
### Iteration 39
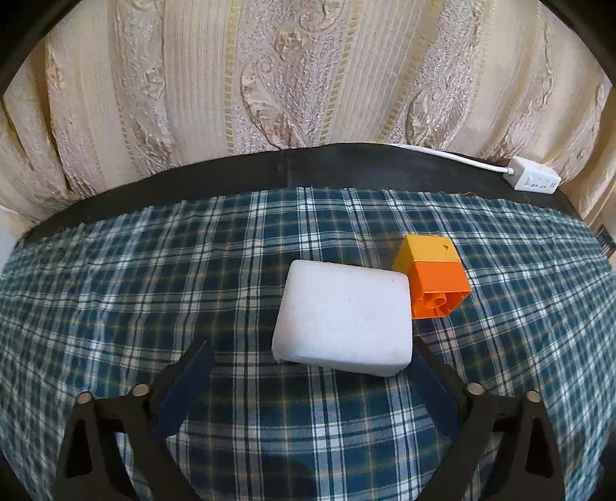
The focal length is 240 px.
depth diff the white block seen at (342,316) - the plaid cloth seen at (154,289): -0.039 metres
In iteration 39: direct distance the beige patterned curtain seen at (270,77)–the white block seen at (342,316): 0.211 metres
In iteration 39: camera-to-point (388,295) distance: 0.103 metres

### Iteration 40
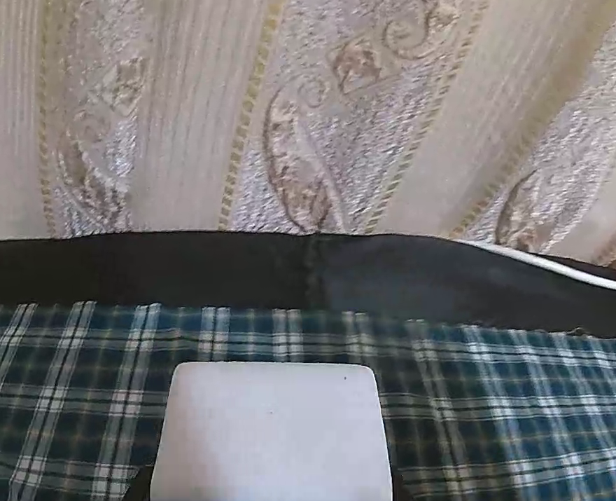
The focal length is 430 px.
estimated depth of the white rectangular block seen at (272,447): 0.096 metres
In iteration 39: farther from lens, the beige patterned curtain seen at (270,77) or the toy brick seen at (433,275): the beige patterned curtain

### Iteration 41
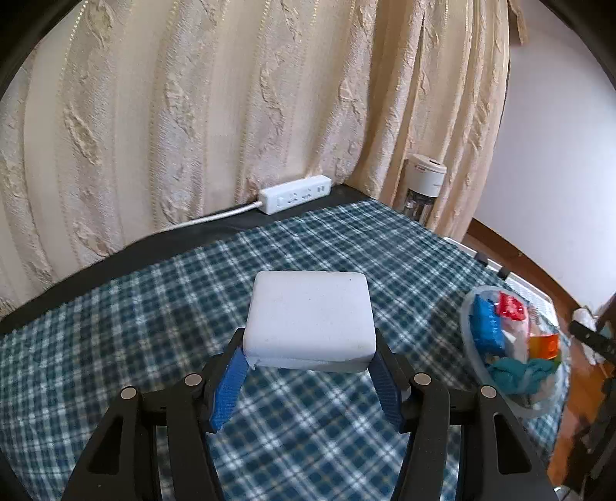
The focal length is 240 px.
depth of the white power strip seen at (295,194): 0.473 metres
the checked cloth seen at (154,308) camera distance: 0.254 metres
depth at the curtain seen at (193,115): 0.268 metres
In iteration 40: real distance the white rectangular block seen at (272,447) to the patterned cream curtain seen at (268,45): 0.196 metres
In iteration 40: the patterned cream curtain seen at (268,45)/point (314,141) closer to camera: the patterned cream curtain seen at (268,45)
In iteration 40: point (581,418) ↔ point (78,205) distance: 0.334 metres
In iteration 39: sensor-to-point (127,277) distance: 0.142 metres
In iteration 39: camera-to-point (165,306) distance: 0.130 metres
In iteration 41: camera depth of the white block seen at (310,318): 0.104 metres
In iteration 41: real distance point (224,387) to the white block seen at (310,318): 0.048 metres
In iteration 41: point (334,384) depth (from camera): 0.215 metres
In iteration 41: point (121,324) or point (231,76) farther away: point (231,76)
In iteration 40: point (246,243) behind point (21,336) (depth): 0.083 metres
